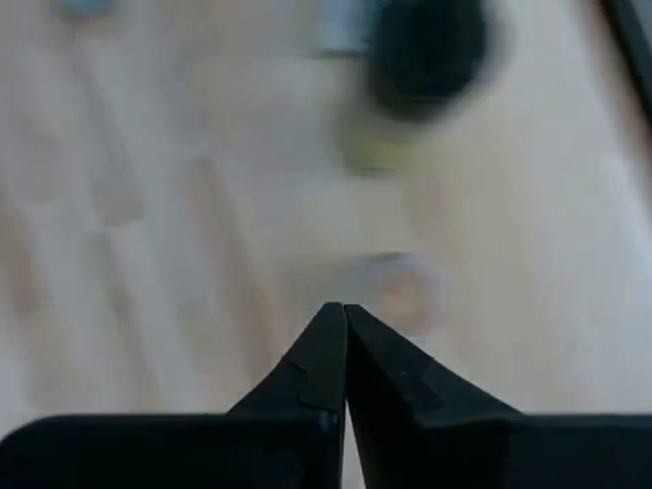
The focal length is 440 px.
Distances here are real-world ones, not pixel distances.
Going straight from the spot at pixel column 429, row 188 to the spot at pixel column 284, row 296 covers 15.8 centimetres.
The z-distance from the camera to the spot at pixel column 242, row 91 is 38.3 centimetres.
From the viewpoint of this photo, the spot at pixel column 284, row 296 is 37.4 centimetres away.
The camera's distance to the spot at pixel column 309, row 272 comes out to 37.7 centimetres.
